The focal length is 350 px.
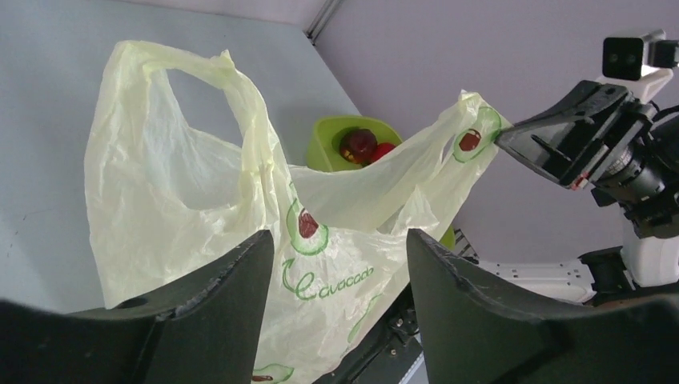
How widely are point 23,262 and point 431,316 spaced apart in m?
0.470

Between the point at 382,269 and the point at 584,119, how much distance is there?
0.775ft

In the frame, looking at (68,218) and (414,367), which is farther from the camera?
(414,367)

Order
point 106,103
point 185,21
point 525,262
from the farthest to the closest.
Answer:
1. point 525,262
2. point 185,21
3. point 106,103

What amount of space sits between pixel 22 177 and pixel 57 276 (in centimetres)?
13.5

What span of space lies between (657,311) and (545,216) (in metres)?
0.878

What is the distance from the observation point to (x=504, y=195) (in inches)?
33.02

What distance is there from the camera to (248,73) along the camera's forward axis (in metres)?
0.760

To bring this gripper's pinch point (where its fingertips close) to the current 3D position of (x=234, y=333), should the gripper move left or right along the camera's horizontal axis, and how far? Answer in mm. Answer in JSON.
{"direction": "left", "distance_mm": 27}

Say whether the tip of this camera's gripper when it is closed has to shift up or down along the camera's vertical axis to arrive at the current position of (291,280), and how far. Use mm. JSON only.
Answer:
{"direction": "down", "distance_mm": 42}

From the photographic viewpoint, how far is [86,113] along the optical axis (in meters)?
0.503

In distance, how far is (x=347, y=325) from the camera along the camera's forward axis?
0.308 metres

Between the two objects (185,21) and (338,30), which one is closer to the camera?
(185,21)

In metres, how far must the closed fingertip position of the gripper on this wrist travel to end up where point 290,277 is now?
0.102

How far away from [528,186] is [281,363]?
0.717m

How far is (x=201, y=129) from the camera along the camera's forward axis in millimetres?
609

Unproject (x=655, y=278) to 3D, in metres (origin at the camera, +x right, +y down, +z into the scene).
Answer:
(0.470, 0.128, 0.512)

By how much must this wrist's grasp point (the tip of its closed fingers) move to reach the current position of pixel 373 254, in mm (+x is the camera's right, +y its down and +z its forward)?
(28, 33, 141)

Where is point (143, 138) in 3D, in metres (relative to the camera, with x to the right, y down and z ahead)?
(-0.118, -0.032, 0.203)

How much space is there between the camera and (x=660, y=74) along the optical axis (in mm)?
318

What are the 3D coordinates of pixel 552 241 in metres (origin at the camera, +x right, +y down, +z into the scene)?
(0.489, 0.114, 0.797)

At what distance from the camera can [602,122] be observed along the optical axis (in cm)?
31.6

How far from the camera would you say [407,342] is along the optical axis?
0.624 metres

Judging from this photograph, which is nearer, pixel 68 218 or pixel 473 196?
pixel 68 218

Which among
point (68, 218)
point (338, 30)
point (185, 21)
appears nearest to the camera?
point (68, 218)

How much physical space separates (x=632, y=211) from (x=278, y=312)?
0.416 metres

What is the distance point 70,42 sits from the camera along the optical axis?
545 mm
